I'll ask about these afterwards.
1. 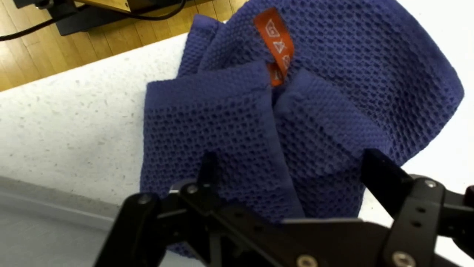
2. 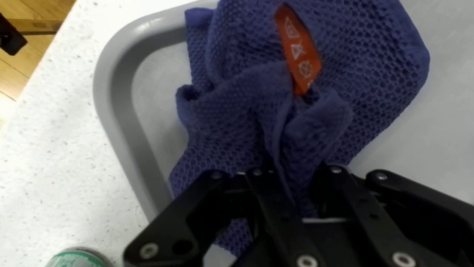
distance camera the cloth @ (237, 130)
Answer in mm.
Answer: 147
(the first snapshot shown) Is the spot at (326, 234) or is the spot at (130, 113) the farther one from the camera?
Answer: spot at (130, 113)
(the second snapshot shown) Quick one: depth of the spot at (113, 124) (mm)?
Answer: 188
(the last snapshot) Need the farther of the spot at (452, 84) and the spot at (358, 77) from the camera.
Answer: spot at (452, 84)
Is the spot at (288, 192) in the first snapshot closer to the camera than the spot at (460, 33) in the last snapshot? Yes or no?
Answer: Yes
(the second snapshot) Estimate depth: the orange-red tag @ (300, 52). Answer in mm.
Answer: 147
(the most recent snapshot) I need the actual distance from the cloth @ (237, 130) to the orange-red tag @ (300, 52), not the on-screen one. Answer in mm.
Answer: 54
